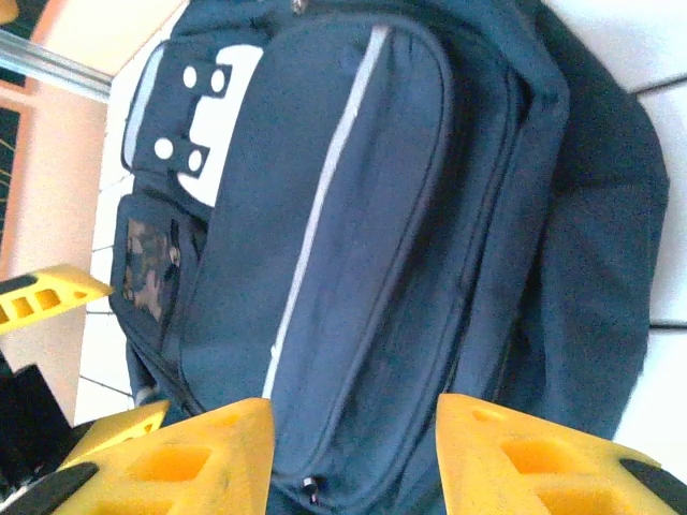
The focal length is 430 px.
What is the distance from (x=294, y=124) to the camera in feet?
0.765

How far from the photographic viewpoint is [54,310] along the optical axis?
0.230 metres

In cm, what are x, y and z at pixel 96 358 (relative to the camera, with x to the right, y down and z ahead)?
(-36.5, 14.3, 62.0)

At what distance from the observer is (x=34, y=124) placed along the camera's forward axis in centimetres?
71.9

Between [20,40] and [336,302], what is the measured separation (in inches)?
31.96

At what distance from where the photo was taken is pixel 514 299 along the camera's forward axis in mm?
152

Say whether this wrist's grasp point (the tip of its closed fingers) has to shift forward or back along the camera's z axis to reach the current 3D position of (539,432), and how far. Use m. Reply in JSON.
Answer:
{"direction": "back", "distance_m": 0.022}

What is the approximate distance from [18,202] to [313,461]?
2.431 ft

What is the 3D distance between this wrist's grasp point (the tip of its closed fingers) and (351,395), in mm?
101

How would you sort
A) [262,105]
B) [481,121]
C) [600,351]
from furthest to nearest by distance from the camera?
1. [262,105]
2. [481,121]
3. [600,351]

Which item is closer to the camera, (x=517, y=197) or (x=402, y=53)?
(x=517, y=197)

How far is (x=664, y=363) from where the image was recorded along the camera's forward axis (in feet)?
0.539

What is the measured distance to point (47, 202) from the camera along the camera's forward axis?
0.719m

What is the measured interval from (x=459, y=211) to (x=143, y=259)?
0.295 m

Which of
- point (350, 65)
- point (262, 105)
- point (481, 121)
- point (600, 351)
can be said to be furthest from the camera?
point (262, 105)

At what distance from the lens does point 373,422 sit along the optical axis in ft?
0.615

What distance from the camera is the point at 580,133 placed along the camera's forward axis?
172 mm

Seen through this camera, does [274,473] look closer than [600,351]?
No

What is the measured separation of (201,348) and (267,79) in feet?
0.576

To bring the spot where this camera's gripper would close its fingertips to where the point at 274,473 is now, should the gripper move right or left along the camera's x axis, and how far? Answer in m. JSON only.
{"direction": "left", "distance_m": 0.038}

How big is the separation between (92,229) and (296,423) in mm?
666

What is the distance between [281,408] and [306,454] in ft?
0.083

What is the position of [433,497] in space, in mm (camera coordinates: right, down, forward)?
(38, 99, 176)

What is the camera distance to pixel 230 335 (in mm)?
260

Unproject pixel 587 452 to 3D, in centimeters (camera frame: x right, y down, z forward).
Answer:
(3.7, 2.9, 6.4)

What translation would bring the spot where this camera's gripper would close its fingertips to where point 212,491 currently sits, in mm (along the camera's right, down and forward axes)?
(-20, -3, -36)

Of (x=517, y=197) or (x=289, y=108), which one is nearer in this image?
(x=517, y=197)
